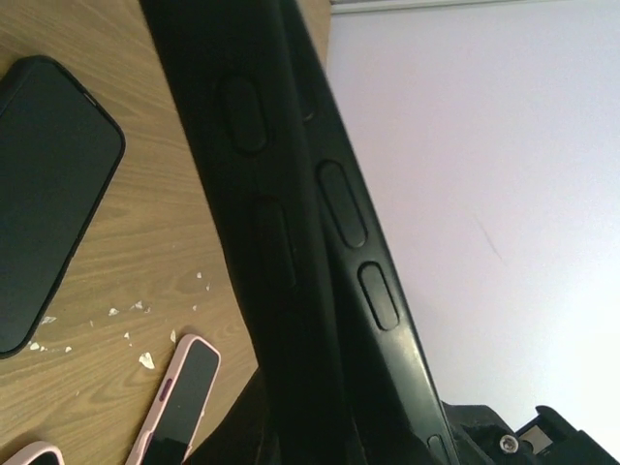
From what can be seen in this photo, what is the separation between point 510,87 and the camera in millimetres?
632

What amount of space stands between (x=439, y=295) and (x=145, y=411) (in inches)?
20.95

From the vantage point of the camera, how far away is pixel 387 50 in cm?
69.4

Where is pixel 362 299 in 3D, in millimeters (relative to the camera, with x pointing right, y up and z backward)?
(8, -9, -54)

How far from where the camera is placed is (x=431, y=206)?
2.252 feet

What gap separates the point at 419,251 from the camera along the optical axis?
0.698m

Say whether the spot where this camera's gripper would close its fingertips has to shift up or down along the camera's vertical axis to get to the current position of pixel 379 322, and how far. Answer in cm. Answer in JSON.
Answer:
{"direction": "up", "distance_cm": 2.2}

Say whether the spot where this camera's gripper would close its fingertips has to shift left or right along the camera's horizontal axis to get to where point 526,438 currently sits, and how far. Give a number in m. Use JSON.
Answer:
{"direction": "right", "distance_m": 0.095}

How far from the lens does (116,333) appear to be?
10.94 inches

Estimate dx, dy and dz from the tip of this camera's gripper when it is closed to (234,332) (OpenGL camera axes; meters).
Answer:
(-0.089, -0.081, -0.359)

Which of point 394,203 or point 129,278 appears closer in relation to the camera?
point 129,278

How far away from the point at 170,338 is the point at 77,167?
6.95 inches

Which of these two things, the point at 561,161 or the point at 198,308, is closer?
the point at 198,308

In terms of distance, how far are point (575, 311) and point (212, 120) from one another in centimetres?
74.8

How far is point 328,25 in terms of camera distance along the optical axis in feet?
2.196

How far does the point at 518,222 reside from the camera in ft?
2.104

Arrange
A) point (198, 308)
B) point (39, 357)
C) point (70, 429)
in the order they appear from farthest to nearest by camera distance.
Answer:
point (198, 308) → point (70, 429) → point (39, 357)

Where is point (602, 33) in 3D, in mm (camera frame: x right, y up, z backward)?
(456, 316, -586)

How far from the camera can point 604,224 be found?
0.601m

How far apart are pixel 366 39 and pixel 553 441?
0.711 meters

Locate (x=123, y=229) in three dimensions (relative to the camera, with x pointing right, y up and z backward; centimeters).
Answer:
(-13.4, 0.5, -27.4)

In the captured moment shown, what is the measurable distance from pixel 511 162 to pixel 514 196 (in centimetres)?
5.8

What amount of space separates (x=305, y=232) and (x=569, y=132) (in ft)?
2.368

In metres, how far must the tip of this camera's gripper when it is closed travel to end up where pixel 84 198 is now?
0.200

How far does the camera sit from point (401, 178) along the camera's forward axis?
0.701 m

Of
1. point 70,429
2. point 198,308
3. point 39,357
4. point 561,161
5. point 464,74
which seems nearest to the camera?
point 39,357

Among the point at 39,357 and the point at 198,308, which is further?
the point at 198,308
